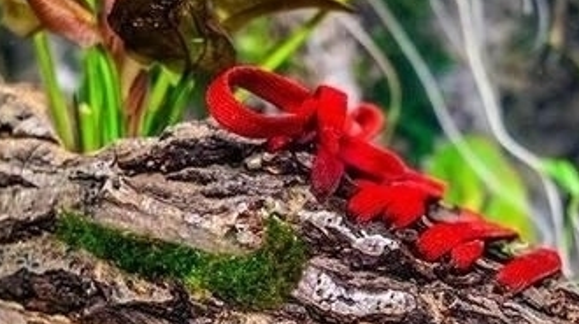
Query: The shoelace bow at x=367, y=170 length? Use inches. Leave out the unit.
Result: 4.2
